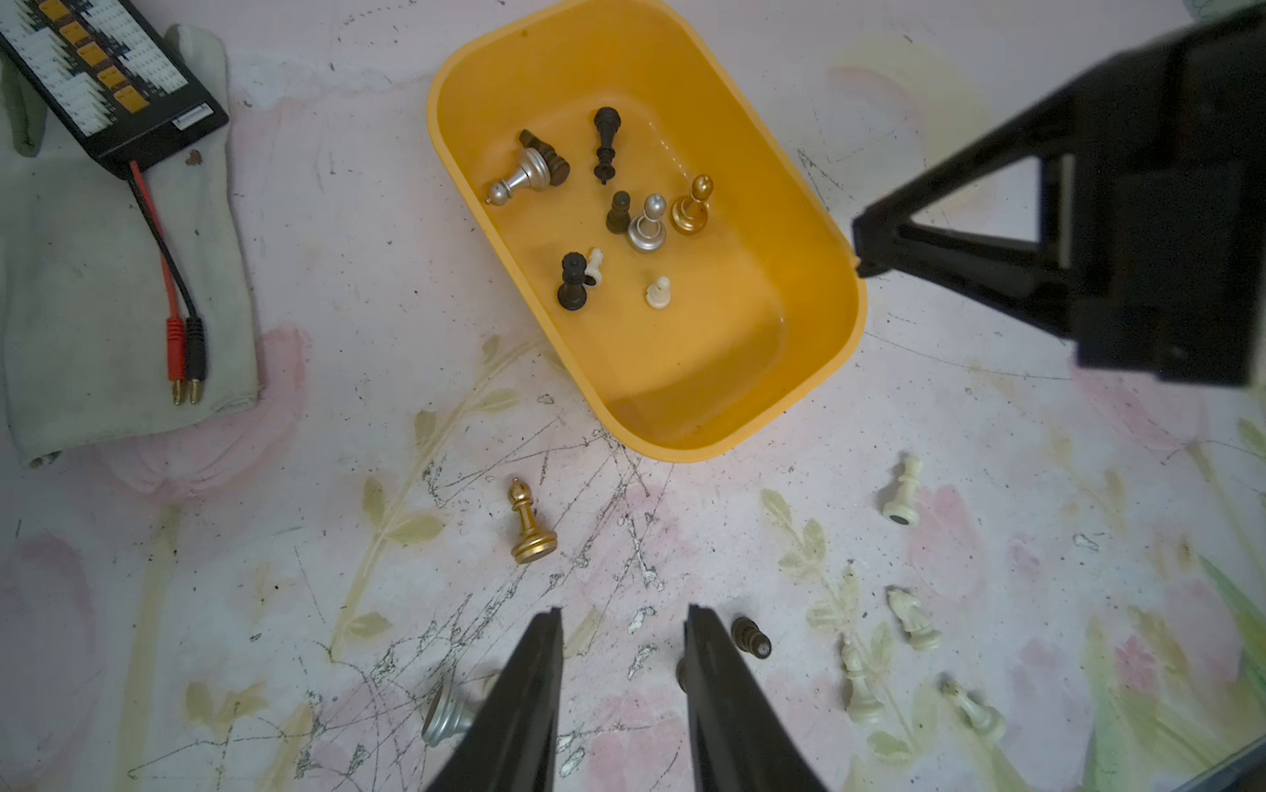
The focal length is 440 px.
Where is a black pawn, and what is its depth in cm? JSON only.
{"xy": [573, 262], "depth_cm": 24.2}
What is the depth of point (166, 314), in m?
0.246
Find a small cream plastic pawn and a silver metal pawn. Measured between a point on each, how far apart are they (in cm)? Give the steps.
Small cream plastic pawn: pixel (925, 639), depth ~ 26.1 cm
Silver metal pawn: pixel (648, 232), depth ~ 28.3 cm
Difference in the image plane ~ 28.2 cm
Depth difference = 28.3 - 26.1 = 2.2 cm
Straight-line distance = sqrt(difference in the image plane**2 + depth difference**2) = sqrt(28.2**2 + 2.2**2) = 28.3 cm
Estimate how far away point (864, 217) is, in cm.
17.1
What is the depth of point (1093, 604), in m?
0.282
